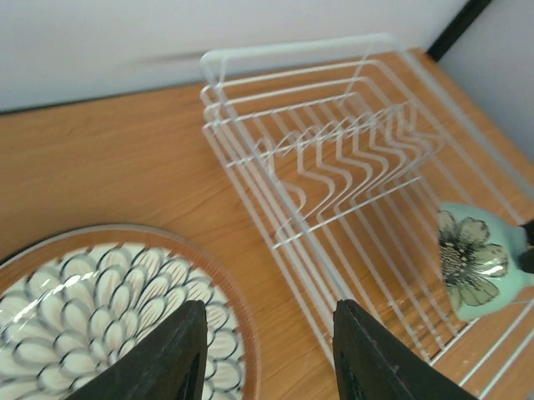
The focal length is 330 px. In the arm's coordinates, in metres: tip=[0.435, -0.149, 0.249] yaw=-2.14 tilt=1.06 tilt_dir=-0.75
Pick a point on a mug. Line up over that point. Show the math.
Mug: at (482, 249)
Going straight down, the gripper lands at: (186, 385)
Gap right in the picture ≈ 0.225 m
Gap up in the picture ≈ 0.099 m
Picture right, in the arm's axes = (cos(yaw), sin(yaw)) = (cos(-2.14), sin(-2.14)) = (-0.539, -0.842)
Picture up, in the arm's axes = (-sin(yaw), cos(yaw)) = (0.842, -0.539)
Move = gap right * picture right + gap up * picture up = 0.225 * (-0.539, -0.842) + 0.099 * (0.842, -0.539) = (-0.038, -0.243) m
New position = tip + move = (0.435, -0.149) + (-0.038, -0.243) = (0.397, -0.392) m
Length of the move = sqrt((-0.038)^2 + (-0.243)^2) = 0.246 m
Lined up already (within 0.02 m)? 0.246 >= 0.02, so no
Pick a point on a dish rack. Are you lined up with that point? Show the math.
Dish rack: at (342, 147)
Going straight down, the gripper lands at: (186, 385)
Gap right in the picture ≈ 0.184 m
Gap up in the picture ≈ 0.315 m
Picture right, in the arm's axes = (cos(yaw), sin(yaw)) = (cos(-2.14), sin(-2.14)) = (-0.539, -0.842)
Picture up, in the arm's axes = (-sin(yaw), cos(yaw)) = (0.842, -0.539)
Move = gap right * picture right + gap up * picture up = 0.184 * (-0.539, -0.842) + 0.315 * (0.842, -0.539) = (0.166, -0.325) m
New position = tip + move = (0.435, -0.149) + (0.166, -0.325) = (0.601, -0.474) m
Length of the move = sqrt(0.166^2 + (-0.325)^2) = 0.365 m
Lined up (within 0.02 m)? 0.365 >= 0.02, so no
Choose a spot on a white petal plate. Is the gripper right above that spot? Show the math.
White petal plate: at (93, 289)
Going straight down, the gripper lands at: (186, 385)
Gap right in the picture ≈ -0.085 m
Gap up in the picture ≈ 0.061 m
Picture right, in the arm's axes = (cos(yaw), sin(yaw)) = (cos(-2.14), sin(-2.14)) = (-0.539, -0.842)
Picture up, in the arm's axes = (-sin(yaw), cos(yaw)) = (0.842, -0.539)
Move = gap right * picture right + gap up * picture up = -0.085 * (-0.539, -0.842) + 0.061 * (0.842, -0.539) = (0.097, 0.039) m
New position = tip + move = (0.435, -0.149) + (0.097, 0.039) = (0.532, -0.110) m
Length of the move = sqrt(0.097^2 + 0.039^2) = 0.105 m
Lined up (within 0.02 m)? 0.105 >= 0.02, so no
